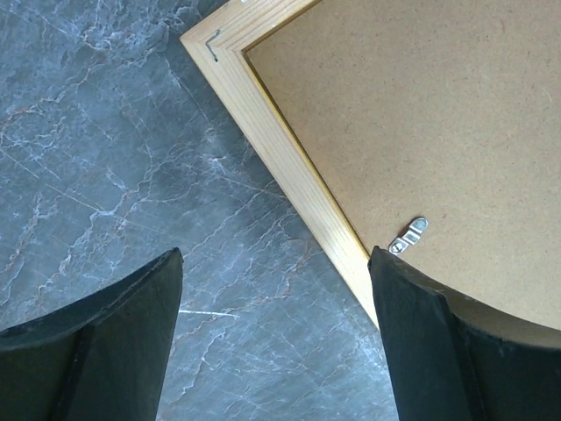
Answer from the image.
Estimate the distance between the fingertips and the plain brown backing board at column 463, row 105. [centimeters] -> Measured at the fingertips, my distance to the plain brown backing board is 10.3 cm.
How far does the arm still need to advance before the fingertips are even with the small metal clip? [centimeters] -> To be level with the small metal clip, the gripper must still advance 2.8 cm.
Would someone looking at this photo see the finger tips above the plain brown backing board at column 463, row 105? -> No.
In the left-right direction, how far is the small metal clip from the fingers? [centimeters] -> The sideways correction needed to align the end effector with the small metal clip is 6.5 cm to the right.
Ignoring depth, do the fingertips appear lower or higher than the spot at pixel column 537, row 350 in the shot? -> In the shot, the fingertips appear higher than the spot at pixel column 537, row 350.
